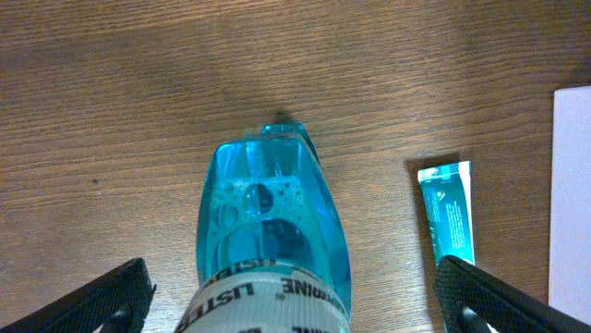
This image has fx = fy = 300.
Question: Estimate the left/right move needed to align the gripper with the teal toothpaste tube near [444, 180]. Use metres. Roughly is fine.
Answer: right: 0.10

Question: In gripper-forward terms, how far away is the teal toothpaste tube near [444, 180] from the tips in metres? Roughly is fine. Just the number.
Answer: 0.10

